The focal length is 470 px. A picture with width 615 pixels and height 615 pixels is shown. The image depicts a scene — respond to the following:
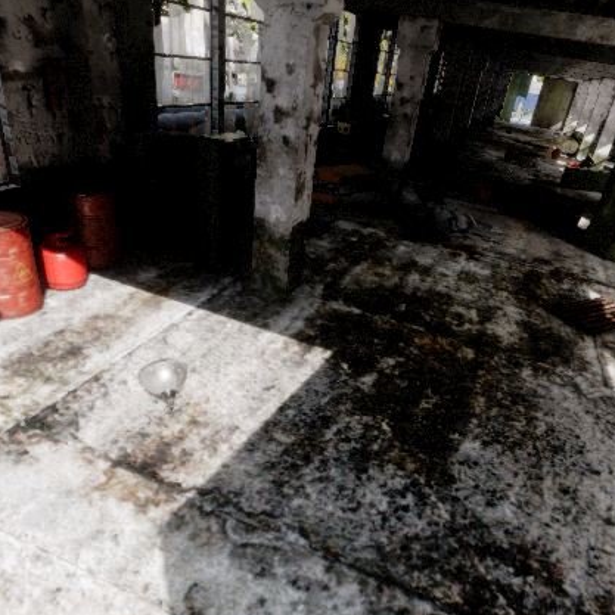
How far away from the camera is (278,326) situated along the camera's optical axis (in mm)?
5927

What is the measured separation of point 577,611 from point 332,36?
14.3 metres

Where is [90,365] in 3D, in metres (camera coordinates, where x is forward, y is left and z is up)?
(4.92, 2.13, -0.59)

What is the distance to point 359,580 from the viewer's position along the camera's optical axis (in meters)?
3.10

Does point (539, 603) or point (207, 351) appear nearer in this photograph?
point (539, 603)

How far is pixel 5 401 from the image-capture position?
4358 mm

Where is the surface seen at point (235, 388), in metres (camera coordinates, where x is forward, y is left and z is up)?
(4.79, 0.70, -0.82)

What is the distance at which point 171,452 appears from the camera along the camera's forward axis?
399cm

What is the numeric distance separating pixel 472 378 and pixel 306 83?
3856 mm

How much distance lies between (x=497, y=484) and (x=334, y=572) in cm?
169

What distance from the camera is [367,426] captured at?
175 inches

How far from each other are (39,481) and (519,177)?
18.0 m

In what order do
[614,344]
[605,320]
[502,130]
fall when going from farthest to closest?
1. [502,130]
2. [605,320]
3. [614,344]

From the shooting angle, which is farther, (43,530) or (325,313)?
(325,313)

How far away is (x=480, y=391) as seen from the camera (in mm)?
5104

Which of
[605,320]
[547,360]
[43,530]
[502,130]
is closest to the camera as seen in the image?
[43,530]

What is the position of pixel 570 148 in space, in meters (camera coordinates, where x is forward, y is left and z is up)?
(25.37, -14.77, 8.87)

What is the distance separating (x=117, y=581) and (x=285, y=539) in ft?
3.54

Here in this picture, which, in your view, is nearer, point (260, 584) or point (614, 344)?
point (260, 584)

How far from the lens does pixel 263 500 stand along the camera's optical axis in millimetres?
3620

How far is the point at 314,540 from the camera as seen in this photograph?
3346mm

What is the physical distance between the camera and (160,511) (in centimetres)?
348

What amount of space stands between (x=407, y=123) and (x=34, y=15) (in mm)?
7275
